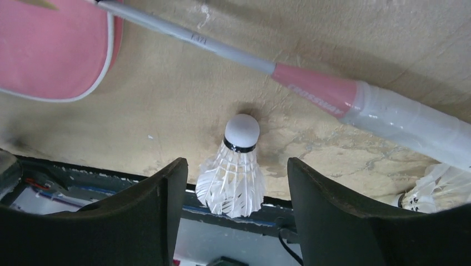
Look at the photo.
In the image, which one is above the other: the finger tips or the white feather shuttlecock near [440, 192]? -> the finger tips
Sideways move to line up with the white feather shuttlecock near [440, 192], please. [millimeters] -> right: 172
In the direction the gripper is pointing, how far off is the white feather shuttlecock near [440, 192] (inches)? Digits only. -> 0.3
